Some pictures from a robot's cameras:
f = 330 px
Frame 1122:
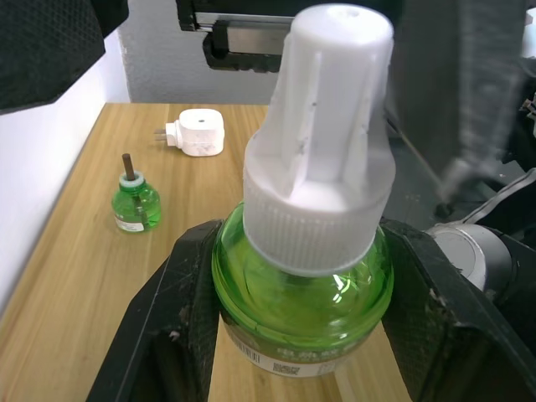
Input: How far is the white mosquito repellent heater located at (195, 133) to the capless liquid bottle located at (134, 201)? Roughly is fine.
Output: 0.13 meters
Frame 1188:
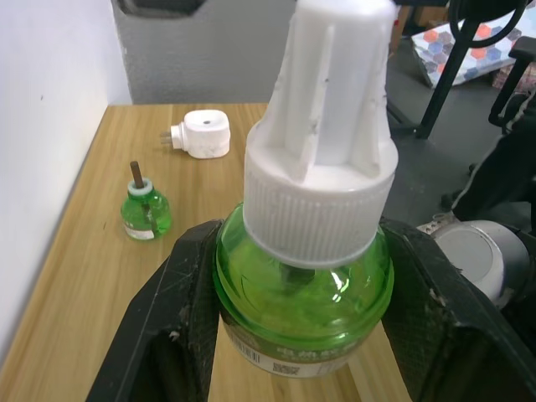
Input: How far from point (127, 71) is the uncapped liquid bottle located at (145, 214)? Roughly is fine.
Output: 0.43 meters
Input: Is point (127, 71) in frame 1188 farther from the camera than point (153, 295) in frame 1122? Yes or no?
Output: Yes
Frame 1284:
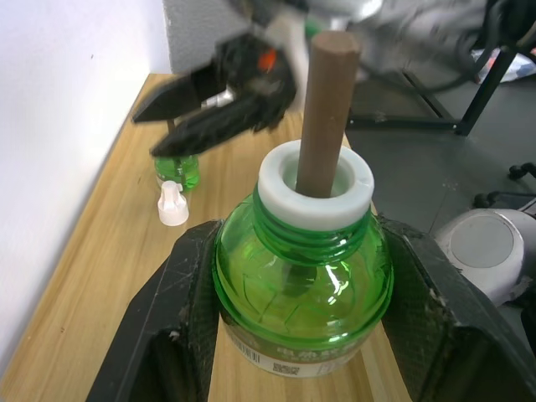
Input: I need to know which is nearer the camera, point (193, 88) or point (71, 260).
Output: Point (193, 88)
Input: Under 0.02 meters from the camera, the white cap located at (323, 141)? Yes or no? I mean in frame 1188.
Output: No
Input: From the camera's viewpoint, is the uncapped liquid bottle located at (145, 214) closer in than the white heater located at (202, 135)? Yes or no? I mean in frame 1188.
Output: Yes
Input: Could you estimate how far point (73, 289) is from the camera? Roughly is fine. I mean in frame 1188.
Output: 0.26 meters
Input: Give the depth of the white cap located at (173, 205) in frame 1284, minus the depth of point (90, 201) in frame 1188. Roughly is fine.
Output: -0.05 meters
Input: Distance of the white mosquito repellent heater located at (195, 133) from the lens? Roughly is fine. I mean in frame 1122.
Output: 0.38 meters
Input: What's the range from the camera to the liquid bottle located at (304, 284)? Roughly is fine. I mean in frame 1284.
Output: 0.07 meters
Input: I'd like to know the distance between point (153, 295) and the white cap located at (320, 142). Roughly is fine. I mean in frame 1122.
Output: 0.04 meters
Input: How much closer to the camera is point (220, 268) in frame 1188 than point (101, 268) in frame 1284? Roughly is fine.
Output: 0.19 meters
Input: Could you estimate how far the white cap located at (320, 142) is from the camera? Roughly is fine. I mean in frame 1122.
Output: 0.05 meters
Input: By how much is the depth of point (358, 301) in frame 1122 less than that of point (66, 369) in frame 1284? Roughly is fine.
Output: 0.15 meters
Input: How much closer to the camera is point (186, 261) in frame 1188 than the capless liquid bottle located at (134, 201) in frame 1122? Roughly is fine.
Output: 0.21 meters
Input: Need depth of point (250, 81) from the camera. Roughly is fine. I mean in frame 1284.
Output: 0.20 meters
